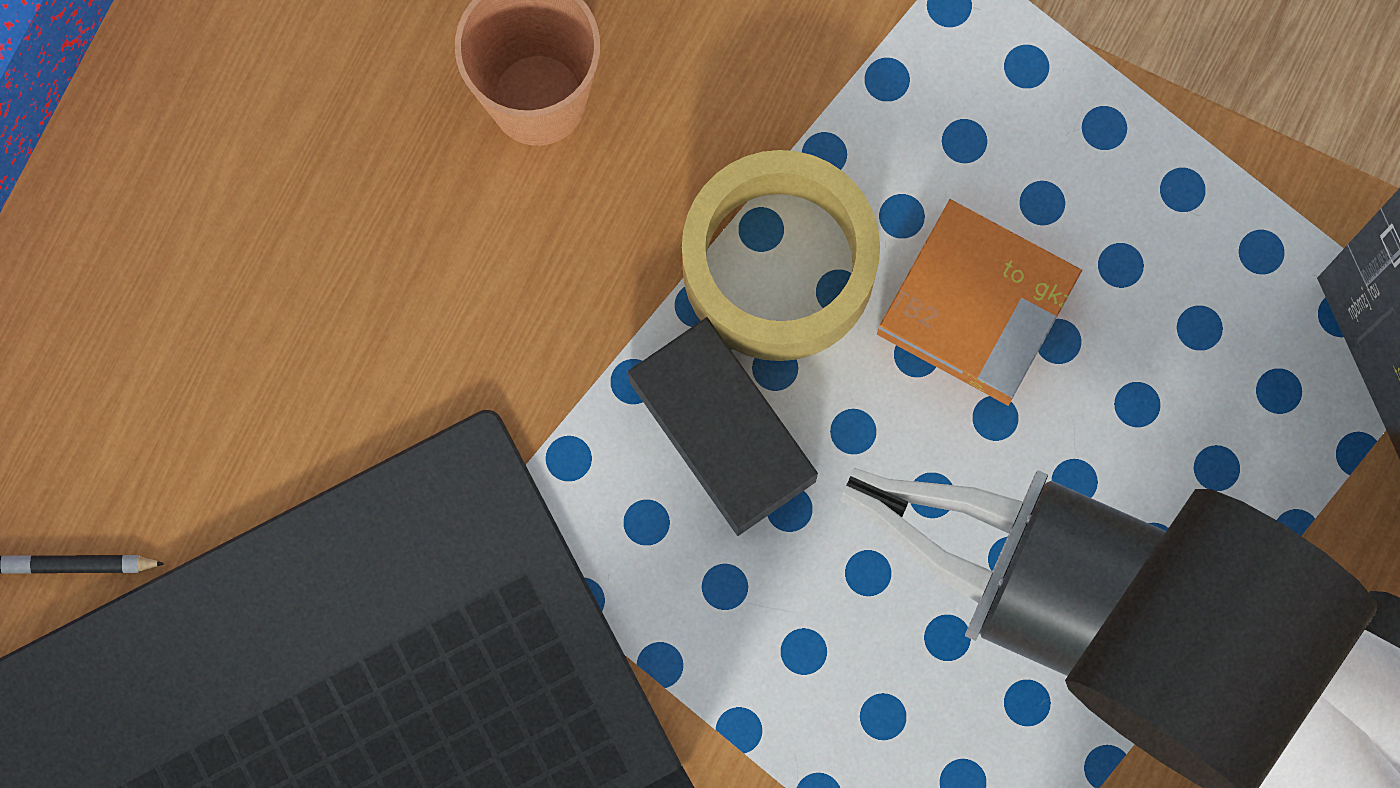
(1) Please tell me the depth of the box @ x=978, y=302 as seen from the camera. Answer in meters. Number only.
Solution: 1.68
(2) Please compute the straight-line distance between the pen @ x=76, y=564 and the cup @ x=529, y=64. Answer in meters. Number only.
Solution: 0.35
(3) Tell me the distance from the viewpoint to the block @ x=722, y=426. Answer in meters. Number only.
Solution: 1.66
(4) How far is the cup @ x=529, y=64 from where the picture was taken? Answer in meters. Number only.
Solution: 1.73
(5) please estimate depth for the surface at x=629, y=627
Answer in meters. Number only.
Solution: 1.68
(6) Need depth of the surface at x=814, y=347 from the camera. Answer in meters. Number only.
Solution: 1.68
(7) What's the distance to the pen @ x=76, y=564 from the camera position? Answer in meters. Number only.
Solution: 1.68
